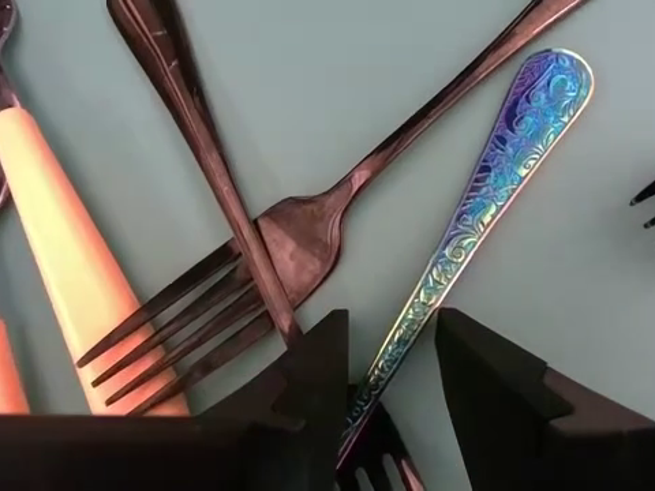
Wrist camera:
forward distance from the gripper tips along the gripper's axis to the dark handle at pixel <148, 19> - 47 millimetres
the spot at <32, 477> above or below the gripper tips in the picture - below
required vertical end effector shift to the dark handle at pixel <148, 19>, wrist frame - up 75 millimetres
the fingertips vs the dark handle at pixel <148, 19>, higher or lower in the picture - lower
